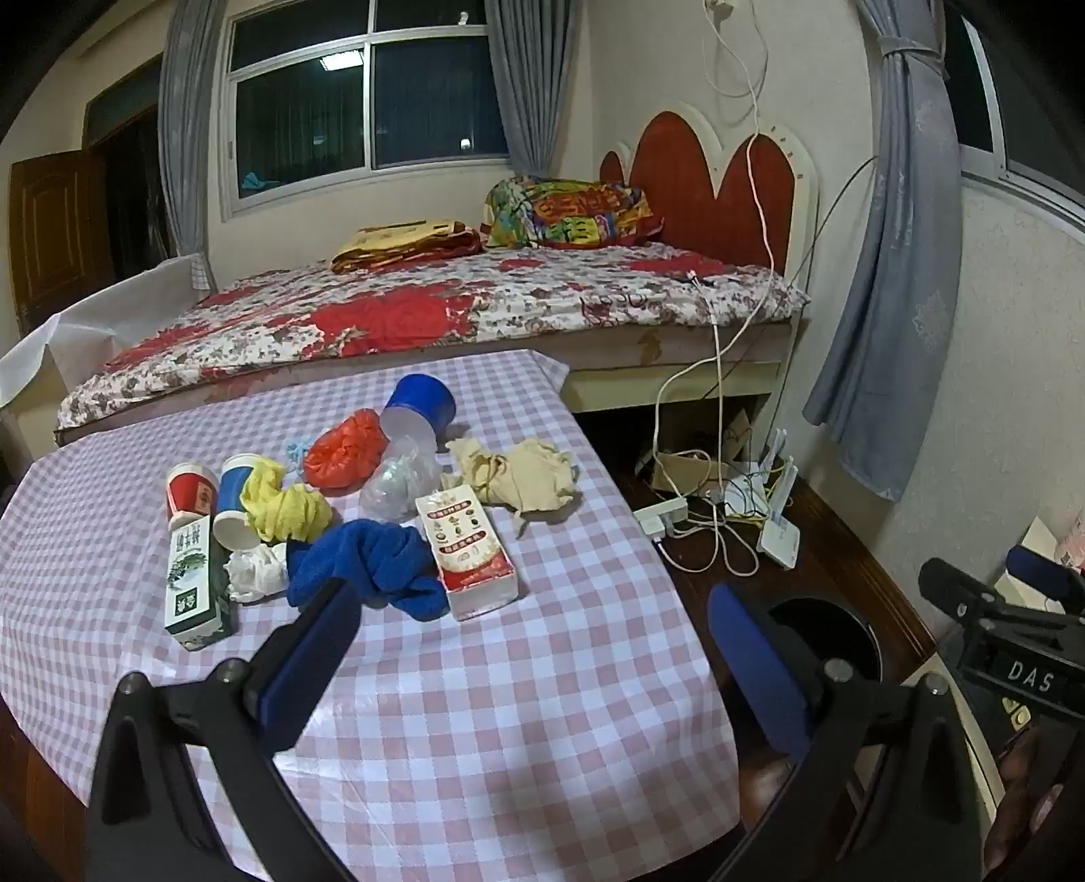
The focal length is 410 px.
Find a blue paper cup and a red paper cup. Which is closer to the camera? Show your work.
Blue paper cup: at (420, 408), depth ~ 42.5 cm
Red paper cup: at (190, 482), depth ~ 33.8 cm
Comparison: 33.8 < 42.5
Closer to the camera: red paper cup
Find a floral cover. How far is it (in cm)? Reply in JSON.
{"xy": [284, 317], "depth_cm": 70.7}
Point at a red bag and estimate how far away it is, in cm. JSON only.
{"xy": [348, 451], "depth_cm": 40.1}
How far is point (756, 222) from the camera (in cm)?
86.9
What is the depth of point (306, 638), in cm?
7.7
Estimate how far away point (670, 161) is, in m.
1.150
